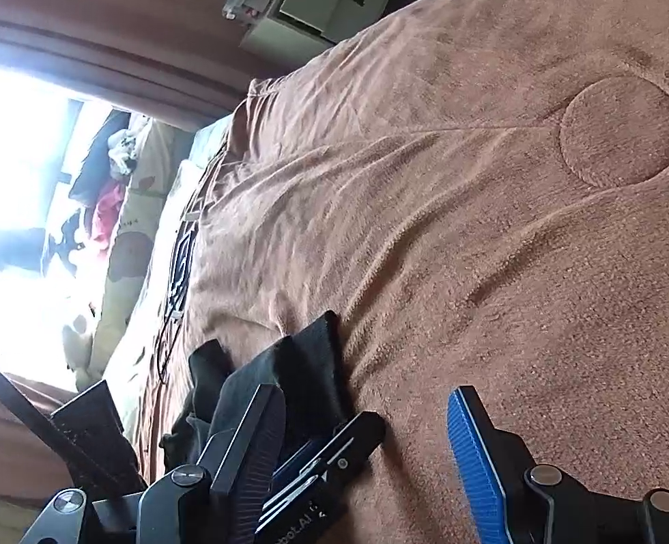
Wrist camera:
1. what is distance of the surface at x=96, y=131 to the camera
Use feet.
About 5.3 feet.
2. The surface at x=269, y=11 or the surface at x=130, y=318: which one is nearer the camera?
The surface at x=269, y=11.
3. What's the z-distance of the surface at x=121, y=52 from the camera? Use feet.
About 4.1 feet.
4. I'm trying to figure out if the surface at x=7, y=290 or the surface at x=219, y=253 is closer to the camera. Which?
The surface at x=219, y=253.
